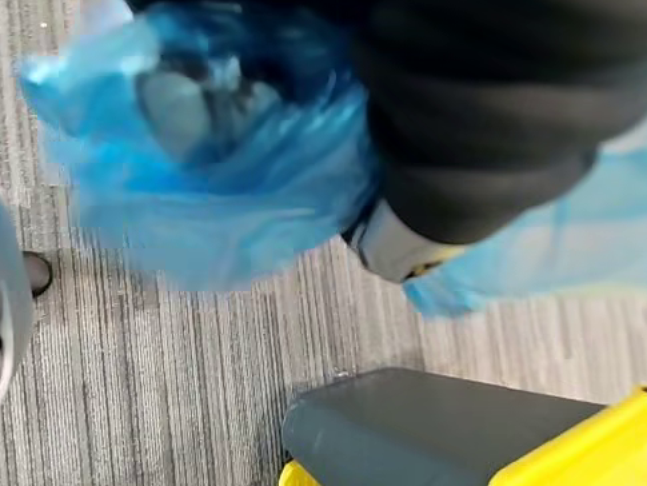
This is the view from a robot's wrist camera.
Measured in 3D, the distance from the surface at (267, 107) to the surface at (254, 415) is 25.5 in.
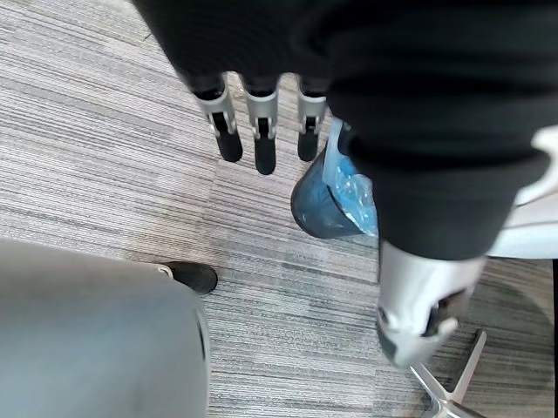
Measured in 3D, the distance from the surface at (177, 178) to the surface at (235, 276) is 9.5 in.
